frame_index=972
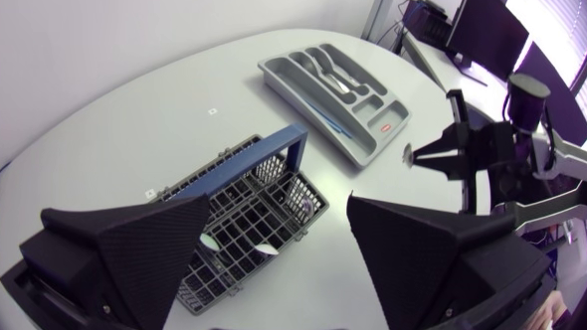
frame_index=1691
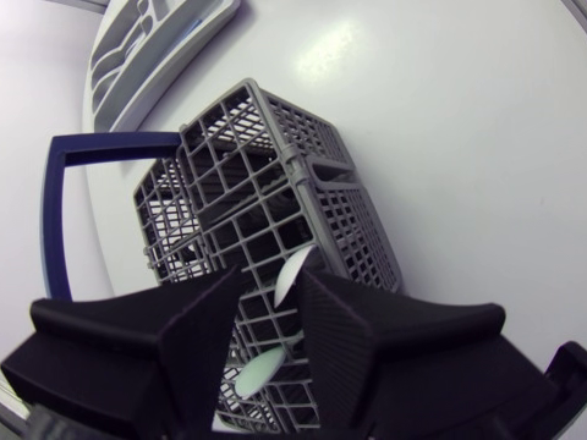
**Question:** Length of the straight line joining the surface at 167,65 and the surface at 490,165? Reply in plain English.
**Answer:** Roughly 36.9 cm in a straight line.

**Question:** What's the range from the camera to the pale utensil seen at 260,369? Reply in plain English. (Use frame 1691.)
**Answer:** Close to 12.9 cm.

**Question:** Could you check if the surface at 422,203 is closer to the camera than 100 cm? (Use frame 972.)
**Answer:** Yes.

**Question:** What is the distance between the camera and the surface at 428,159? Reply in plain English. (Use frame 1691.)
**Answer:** About 20.0 cm.

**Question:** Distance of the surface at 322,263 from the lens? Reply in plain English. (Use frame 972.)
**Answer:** 36.1 cm.

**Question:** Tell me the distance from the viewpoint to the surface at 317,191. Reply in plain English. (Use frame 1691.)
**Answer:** Estimated at 13.8 cm.

